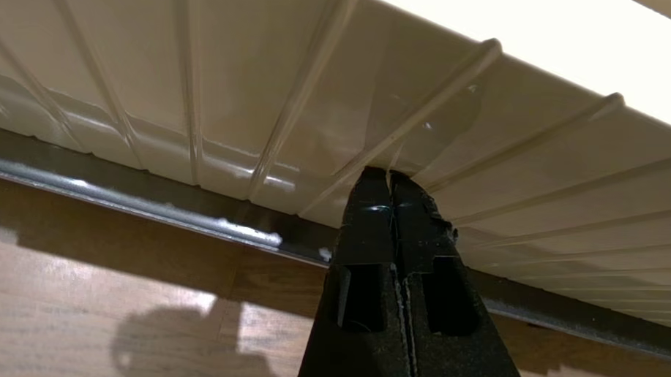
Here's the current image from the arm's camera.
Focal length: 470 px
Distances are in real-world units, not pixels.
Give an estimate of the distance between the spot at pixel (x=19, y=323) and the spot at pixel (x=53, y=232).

The distance is about 82 mm.

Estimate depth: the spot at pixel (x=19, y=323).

Around 401 mm.

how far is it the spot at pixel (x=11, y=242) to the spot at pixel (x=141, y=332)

Approximately 137 mm.

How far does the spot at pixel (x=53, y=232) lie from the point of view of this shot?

About 423 mm from the camera.

